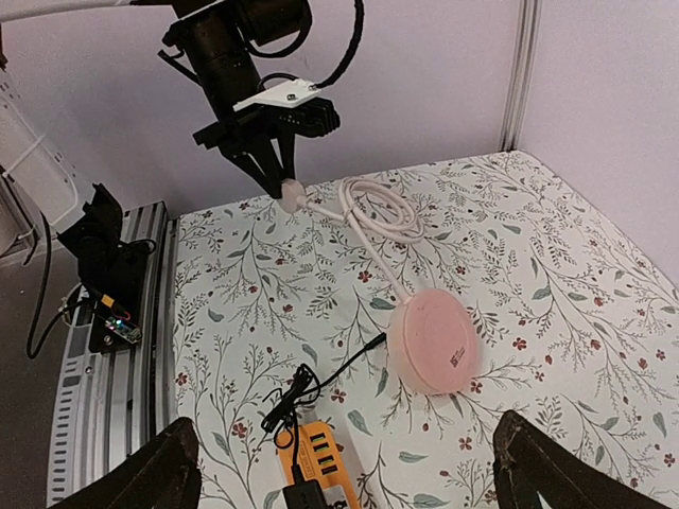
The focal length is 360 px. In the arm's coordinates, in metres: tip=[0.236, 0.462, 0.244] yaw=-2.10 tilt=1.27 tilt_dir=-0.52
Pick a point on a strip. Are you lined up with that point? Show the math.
Strip: pixel (318, 467)
Going straight down, the gripper lands: below the picture
Gap right in the picture: about -0.030 m
Gap up in the picture: about 0.044 m
Picture right, in the arm's axes = (cos(yaw), sin(yaw)) = (cos(-2.10), sin(-2.10)) = (-0.505, -0.863)
Picture up, in the arm's axes = (-sin(yaw), cos(yaw)) = (0.863, -0.505)
Move = gap right * picture right + gap up * picture up = -0.030 * (-0.505, -0.863) + 0.044 * (0.863, -0.505) = (0.053, 0.004) m
Target = tip + move = (0.236, 0.462) + (0.053, 0.004) = (0.289, 0.466) m
Distance to move = sqrt(0.053^2 + 0.004^2) = 0.053 m
Lined up (within 0.02 m)? 0.053 >= 0.02, so no
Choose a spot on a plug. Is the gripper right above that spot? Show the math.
Plug: pixel (293, 194)
Going straight down, the gripper lands: below the picture
Gap right in the picture: about -0.052 m
Gap up in the picture: about 0.278 m
Picture right, in the arm's axes = (cos(yaw), sin(yaw)) = (cos(-2.10), sin(-2.10)) = (-0.505, -0.863)
Picture up, in the arm's axes = (-sin(yaw), cos(yaw)) = (0.863, -0.505)
Move = gap right * picture right + gap up * picture up = -0.052 * (-0.505, -0.863) + 0.278 * (0.863, -0.505) = (0.266, -0.096) m
Target = tip + move = (0.236, 0.462) + (0.266, -0.096) = (0.502, 0.366) m
Distance to move = sqrt(0.266^2 + (-0.096)^2) = 0.283 m
Lined up (within 0.02 m)? 0.283 >= 0.02, so no
